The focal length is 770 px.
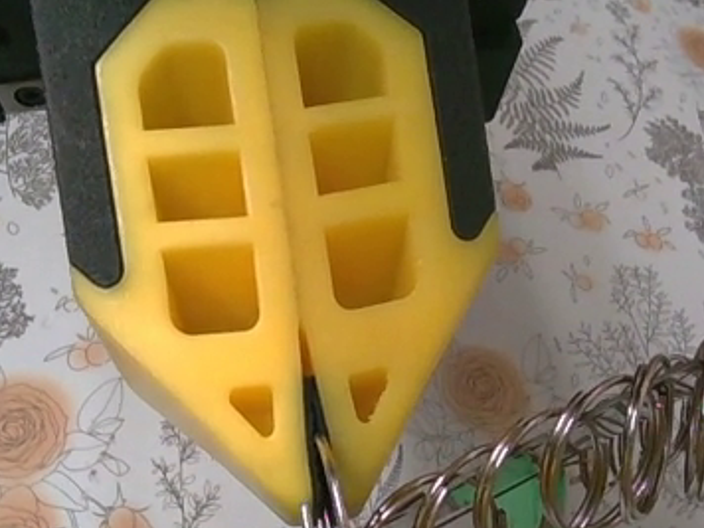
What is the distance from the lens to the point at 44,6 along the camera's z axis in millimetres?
90

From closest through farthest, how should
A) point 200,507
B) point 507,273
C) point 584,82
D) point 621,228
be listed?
point 200,507 → point 507,273 → point 621,228 → point 584,82

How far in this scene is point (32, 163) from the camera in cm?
34.6

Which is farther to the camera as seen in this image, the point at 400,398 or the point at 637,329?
the point at 637,329

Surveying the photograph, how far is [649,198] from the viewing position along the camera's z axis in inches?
17.29

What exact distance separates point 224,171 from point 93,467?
22.3 centimetres

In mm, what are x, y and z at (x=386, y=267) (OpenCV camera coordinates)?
(4, 1, 99)

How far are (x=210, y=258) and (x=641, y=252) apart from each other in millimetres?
367

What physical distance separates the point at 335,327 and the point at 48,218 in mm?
277

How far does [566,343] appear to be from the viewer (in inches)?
14.53

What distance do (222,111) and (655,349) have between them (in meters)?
0.34

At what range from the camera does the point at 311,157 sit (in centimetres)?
9.1

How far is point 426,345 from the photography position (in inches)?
3.59

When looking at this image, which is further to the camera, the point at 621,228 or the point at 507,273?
the point at 621,228

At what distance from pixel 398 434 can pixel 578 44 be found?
1.509 ft

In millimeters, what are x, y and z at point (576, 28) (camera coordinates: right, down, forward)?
(144, -151, 508)

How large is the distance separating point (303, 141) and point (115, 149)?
0.02 meters

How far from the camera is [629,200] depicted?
1.423ft

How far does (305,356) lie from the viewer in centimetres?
9.0

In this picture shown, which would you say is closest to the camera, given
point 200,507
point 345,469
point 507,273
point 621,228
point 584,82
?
point 345,469

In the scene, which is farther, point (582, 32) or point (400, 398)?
point (582, 32)

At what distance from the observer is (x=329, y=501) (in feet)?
0.29

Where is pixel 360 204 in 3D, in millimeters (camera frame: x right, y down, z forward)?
(1, -7, 92)
